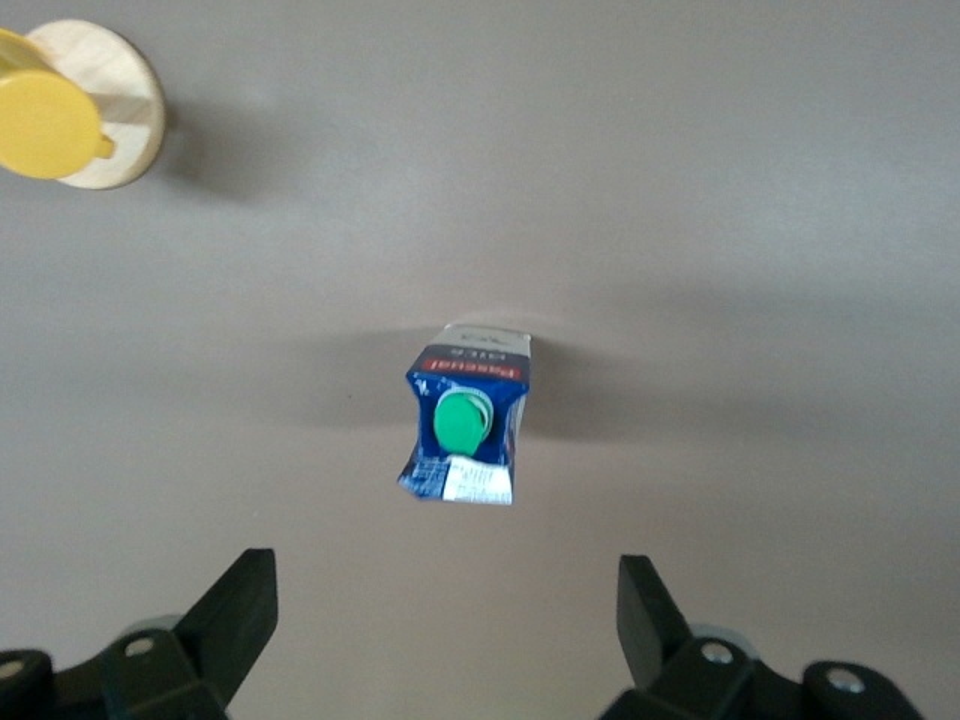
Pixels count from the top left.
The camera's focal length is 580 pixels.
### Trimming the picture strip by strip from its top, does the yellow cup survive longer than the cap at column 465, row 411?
no

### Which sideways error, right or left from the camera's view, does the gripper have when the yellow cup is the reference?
right

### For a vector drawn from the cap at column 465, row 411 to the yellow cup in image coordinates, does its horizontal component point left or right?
left

